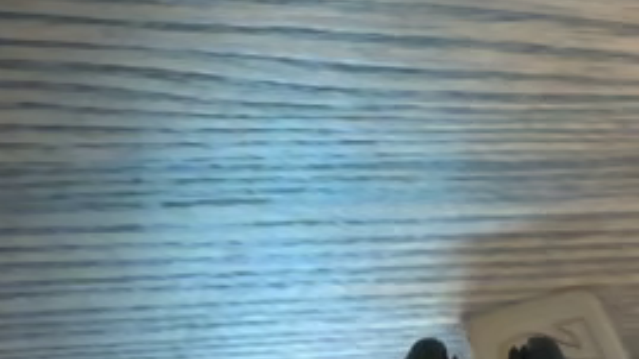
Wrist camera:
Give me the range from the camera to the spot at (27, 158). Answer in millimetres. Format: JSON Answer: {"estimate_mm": 140}
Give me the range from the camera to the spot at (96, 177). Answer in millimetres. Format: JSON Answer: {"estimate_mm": 143}
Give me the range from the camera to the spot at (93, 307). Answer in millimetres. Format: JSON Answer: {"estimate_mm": 158}
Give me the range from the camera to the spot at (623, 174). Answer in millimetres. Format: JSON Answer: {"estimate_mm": 151}
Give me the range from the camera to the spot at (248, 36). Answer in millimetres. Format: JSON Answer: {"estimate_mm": 130}
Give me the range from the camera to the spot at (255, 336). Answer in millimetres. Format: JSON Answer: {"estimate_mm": 166}
